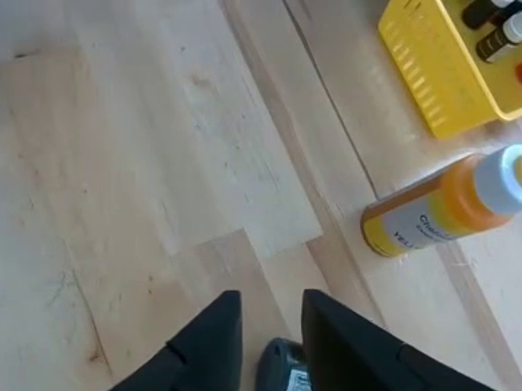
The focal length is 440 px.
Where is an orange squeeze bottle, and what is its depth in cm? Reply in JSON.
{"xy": [471, 197], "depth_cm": 18.4}
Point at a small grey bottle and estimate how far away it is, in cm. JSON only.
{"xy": [284, 382], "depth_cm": 18.9}
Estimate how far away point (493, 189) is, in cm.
17.5
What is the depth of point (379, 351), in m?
0.072
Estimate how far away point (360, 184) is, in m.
0.263
